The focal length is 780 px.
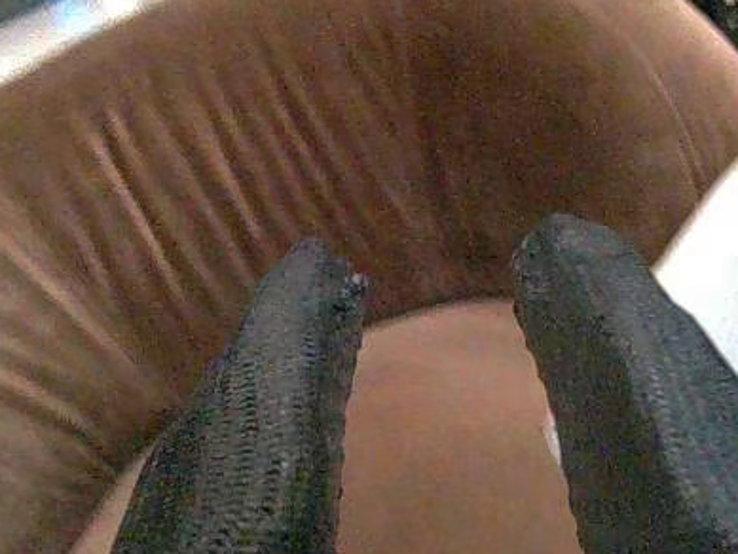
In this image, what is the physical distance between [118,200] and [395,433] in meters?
0.357

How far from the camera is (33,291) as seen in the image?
0.738 meters

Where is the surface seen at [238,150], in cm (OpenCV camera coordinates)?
(-13.2, -12.7, 77.0)

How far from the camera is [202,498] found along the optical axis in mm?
62

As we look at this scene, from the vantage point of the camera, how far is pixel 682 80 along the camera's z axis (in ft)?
1.858

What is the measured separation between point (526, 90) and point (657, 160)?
13.0cm

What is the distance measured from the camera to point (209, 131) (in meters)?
0.771

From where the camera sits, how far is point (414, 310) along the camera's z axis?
821mm

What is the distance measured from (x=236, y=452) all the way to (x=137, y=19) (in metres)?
0.824

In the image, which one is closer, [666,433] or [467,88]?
[666,433]

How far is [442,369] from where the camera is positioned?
2.346 ft

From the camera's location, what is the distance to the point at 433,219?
2.518 ft

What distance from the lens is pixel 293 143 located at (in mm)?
765

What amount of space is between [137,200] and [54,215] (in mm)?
80

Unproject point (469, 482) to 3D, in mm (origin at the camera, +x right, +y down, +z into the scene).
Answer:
(74, 152, 586)

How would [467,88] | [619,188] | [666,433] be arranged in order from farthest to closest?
1. [467,88]
2. [619,188]
3. [666,433]

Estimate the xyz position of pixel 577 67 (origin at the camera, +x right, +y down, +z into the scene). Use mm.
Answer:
(167, -168, 607)

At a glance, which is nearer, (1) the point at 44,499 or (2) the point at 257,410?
(2) the point at 257,410

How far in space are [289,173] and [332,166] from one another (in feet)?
0.147

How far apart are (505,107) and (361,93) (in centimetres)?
15.3

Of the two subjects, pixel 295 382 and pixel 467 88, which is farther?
pixel 467 88

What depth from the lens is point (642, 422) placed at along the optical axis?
65 millimetres

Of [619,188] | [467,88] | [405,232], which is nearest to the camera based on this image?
[619,188]
